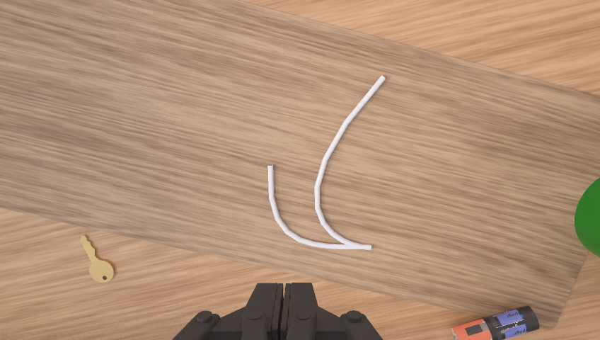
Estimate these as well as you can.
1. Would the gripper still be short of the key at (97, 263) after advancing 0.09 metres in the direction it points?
yep
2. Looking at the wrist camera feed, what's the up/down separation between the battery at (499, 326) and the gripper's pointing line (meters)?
0.135 metres down relative to the gripper axis.
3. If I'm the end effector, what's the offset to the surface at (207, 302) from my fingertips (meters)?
Go 0.083 metres left, 0.122 metres down and 0.208 metres forward.
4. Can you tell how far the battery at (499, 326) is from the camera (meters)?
0.371 metres.
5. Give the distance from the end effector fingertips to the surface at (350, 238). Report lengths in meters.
The fingertips are 0.222 metres from the surface at (350, 238).
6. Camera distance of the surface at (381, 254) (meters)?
0.375 metres or so.
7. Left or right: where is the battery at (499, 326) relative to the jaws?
Right, that's it.
